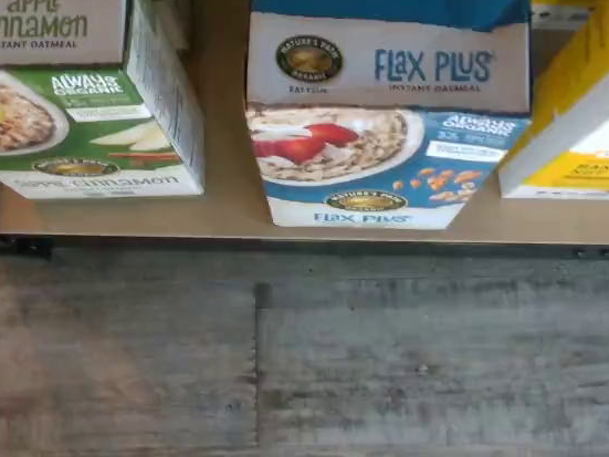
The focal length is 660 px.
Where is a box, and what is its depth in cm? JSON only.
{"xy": [390, 95], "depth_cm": 29.3}
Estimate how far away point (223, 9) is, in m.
0.510
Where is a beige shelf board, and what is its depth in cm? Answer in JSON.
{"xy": [232, 210], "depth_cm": 48.7}
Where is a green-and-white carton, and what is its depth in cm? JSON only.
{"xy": [73, 131], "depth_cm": 34.8}
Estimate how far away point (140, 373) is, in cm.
54.9
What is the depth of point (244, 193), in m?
0.488
